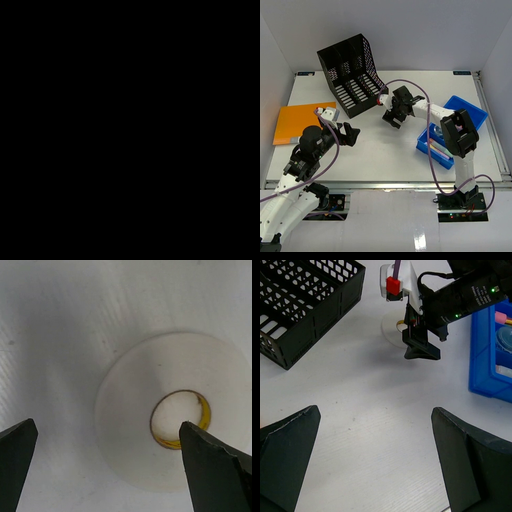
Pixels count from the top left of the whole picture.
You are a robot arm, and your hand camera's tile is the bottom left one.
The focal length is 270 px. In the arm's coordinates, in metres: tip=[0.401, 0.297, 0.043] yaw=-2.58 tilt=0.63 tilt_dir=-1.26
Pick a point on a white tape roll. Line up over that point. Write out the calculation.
White tape roll: at (132, 426)
Going straight down, the gripper lands at: (102, 412)
Error right in the picture ≈ 0.020 m
Error up in the picture ≈ -0.011 m
Picture right, in the arm's axes = (cos(yaw), sin(yaw)) = (cos(-2.58), sin(-2.58)) = (-0.846, -0.533)
Picture up, in the arm's axes = (-sin(yaw), cos(yaw)) = (0.533, -0.846)
Move = error right × picture right + error up × picture up = 0.020 × (-0.846, -0.533) + (-0.011) × (0.533, -0.846) = (-0.023, -0.001) m
New position = tip + move = (0.401, 0.297) + (-0.023, -0.001) = (0.378, 0.296) m
Distance to move = √((-0.023)² + (-0.001)²) = 0.023 m
Lined up already (within 0.02 m)? 0.023 ≥ 0.02, so no
